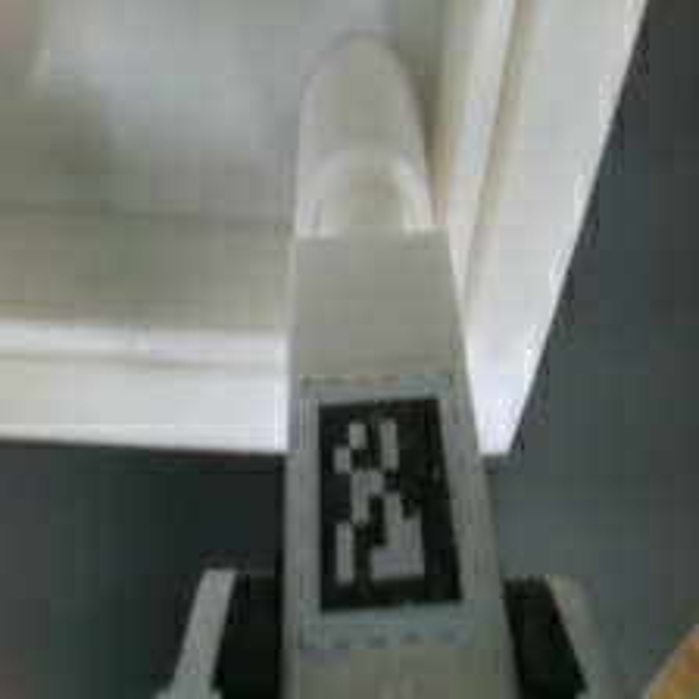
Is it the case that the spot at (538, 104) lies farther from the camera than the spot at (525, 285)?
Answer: Nope
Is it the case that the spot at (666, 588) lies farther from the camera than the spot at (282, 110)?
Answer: Yep
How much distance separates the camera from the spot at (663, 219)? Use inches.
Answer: 6.0
